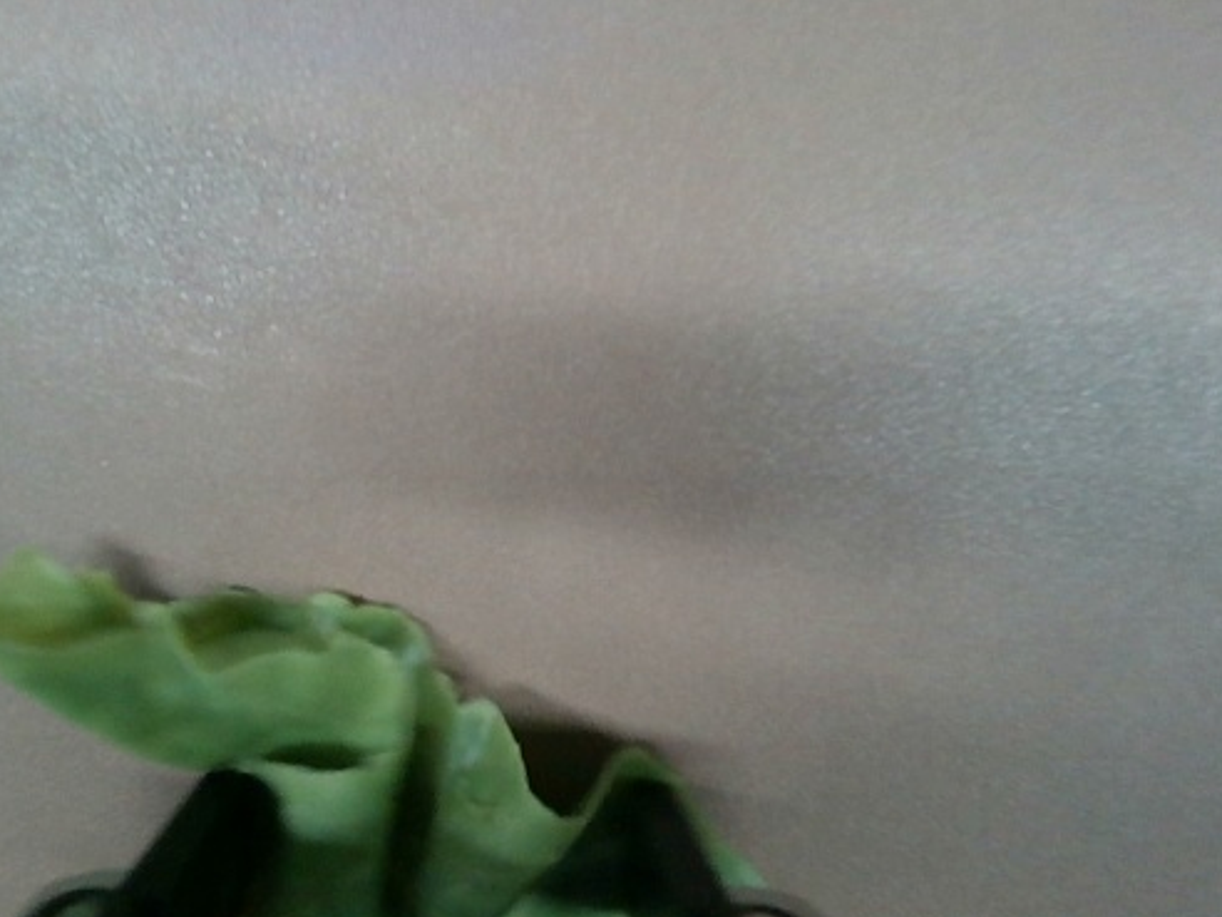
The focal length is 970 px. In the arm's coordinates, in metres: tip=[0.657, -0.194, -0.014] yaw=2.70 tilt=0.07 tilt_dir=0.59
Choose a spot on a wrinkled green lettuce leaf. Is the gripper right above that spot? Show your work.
Wrinkled green lettuce leaf: pixel (356, 836)
Spot straight below the gripper: (439, 849)
Gap right in the picture ≈ -0.008 m
Gap up in the picture ≈ 0.019 m
Picture right, in the arm's axes = (cos(yaw), sin(yaw)) = (cos(2.70), sin(2.70)) = (-0.904, 0.427)
Picture up, in the arm's axes = (-sin(yaw), cos(yaw)) = (-0.427, -0.904)
Move = gap right × picture right + gap up × picture up = -0.008 × (-0.904, 0.427) + 0.019 × (-0.427, -0.904) = (-0.001, -0.021) m
Goal = tip + move = (0.657, -0.194) + (-0.001, -0.021) = (0.656, -0.215) m
Distance to move = √((-0.001)² + (-0.021)²) = 0.021 m
Lined up (within 0.02 m)? 0.021 ≥ 0.02, so no
